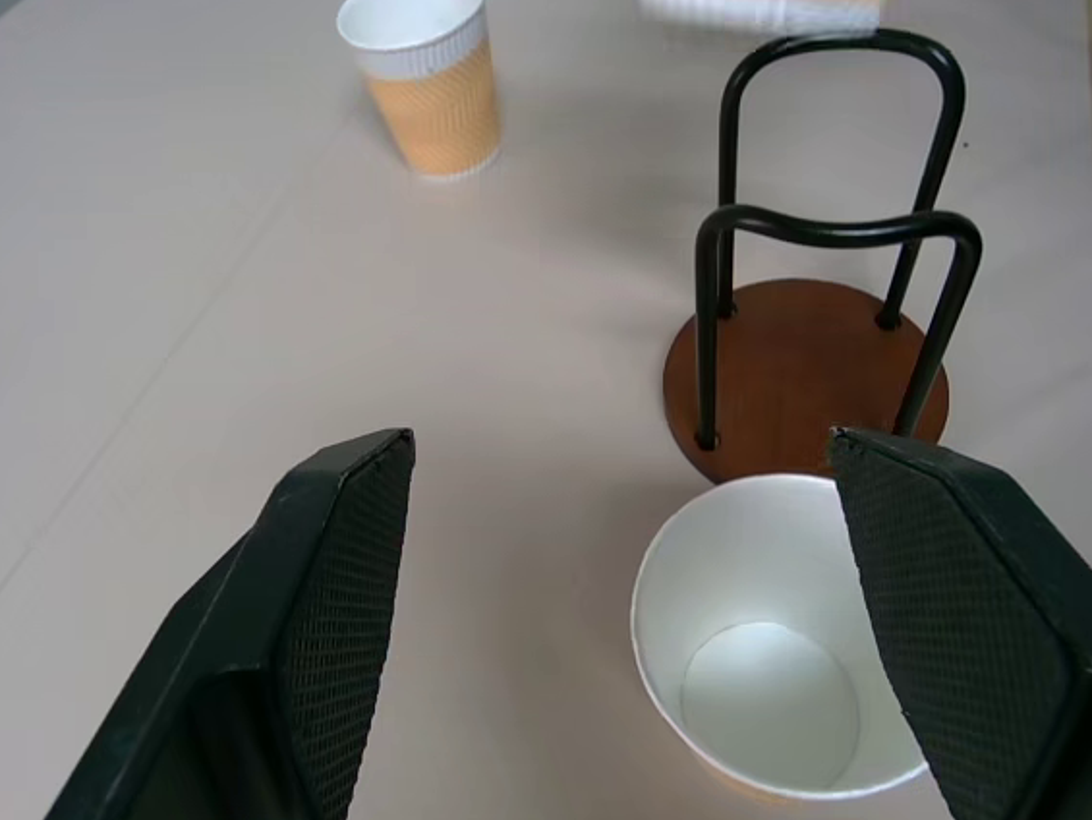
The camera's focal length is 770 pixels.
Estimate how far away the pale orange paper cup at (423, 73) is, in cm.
36.7
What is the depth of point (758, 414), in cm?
28.9
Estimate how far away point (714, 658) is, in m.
0.24
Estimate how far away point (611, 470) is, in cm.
29.0
